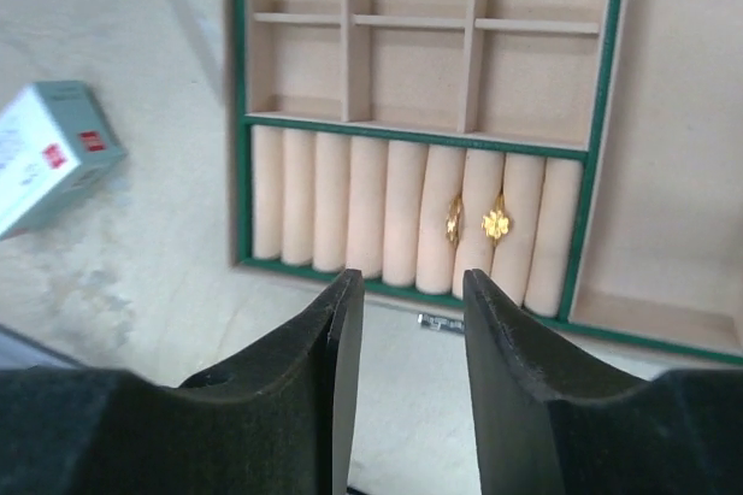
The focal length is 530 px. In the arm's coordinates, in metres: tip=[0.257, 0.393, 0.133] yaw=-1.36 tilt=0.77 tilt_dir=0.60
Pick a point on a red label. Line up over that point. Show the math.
Red label: at (90, 136)
Spot straight below the gripper: (470, 235)
Error right in the image ≈ -0.244 m
Error up in the image ≈ 0.037 m
Image right, in the arm's axes = (cos(yaw), sin(yaw)) = (cos(-1.36), sin(-1.36)) = (0.209, -0.978)
Image up, in the arm's axes = (-sin(yaw), cos(yaw)) = (0.978, 0.209)
Move = error right × image right + error up × image up = -0.244 × (0.209, -0.978) + 0.037 × (0.978, 0.209) = (-0.015, 0.246) m
New position = tip + move = (0.257, 0.393) + (-0.015, 0.246) = (0.242, 0.639) m
Length of the move = √((-0.015)² + 0.246²) = 0.246 m
Lined up to begin with (within 0.02 m)? 0.246 ≥ 0.02, so no
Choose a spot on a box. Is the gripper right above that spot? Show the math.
Box: at (37, 158)
Spot straight below the gripper: (470, 235)
Error right in the image ≈ -0.267 m
Error up in the image ≈ 0.024 m
Image right, in the arm's axes = (cos(yaw), sin(yaw)) = (cos(-1.36), sin(-1.36)) = (0.209, -0.978)
Image up, in the arm's axes = (-sin(yaw), cos(yaw)) = (0.978, 0.209)
Move = error right × image right + error up × image up = -0.267 × (0.209, -0.978) + 0.024 × (0.978, 0.209) = (-0.032, 0.266) m
New position = tip + move = (0.257, 0.393) + (-0.032, 0.266) = (0.225, 0.659) m
Length of the move = √((-0.032)² + 0.266²) = 0.268 m
Lined up (within 0.02 m)? 0.268 ≥ 0.02, so no
